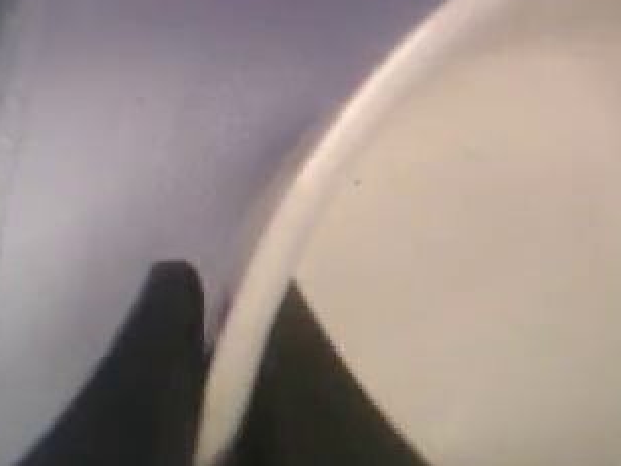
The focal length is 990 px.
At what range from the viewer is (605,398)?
0.172 meters

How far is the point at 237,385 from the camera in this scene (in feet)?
0.325

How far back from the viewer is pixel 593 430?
0.171 m

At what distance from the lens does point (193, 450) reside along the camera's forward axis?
0.087 meters

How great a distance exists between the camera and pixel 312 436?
8.9cm

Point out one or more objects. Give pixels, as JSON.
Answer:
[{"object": "cream bowl", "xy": [573, 284]}, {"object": "glass turntable", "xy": [7, 183]}]

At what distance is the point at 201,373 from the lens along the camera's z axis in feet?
0.324

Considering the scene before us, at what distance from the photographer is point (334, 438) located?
89 mm

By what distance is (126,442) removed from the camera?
0.087 meters
